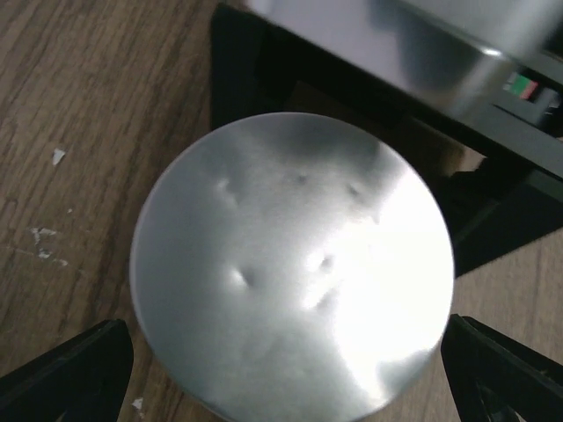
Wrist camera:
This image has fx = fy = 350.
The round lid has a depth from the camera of 8.9cm.
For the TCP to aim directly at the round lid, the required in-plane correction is 0.1cm to the right and 2.4cm up.
